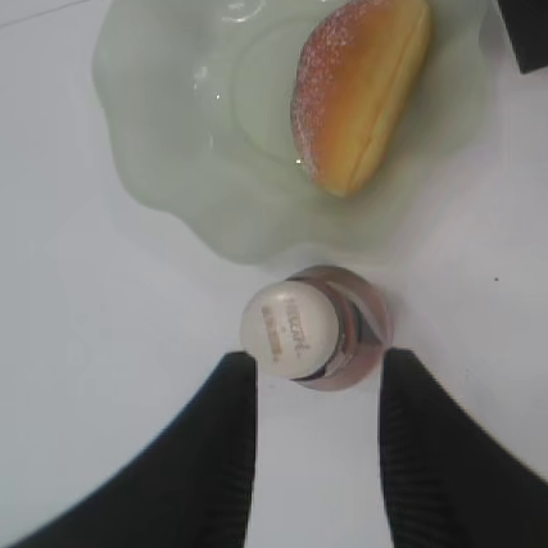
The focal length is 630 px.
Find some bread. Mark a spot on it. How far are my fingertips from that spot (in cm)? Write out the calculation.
Where the fingertips would meet: at (316, 397), depth ≈ 12.0 cm
Bread: at (362, 58), depth ≈ 32.1 cm
Forward = object depth - fingertip depth = 32.1 - 12.0 = 20.1 cm
Right of the fingertips ≈ 2.7 cm
Down from the fingertips ≈ -11.9 cm
Distance = √(forward² + right² + down²) = √(20.1² + 2.7² + (-11.9)²) = 23.5 cm
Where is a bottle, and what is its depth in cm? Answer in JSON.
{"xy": [317, 329], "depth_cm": 20.4}
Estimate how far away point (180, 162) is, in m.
0.37
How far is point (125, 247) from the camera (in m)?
0.40
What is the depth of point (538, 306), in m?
0.35
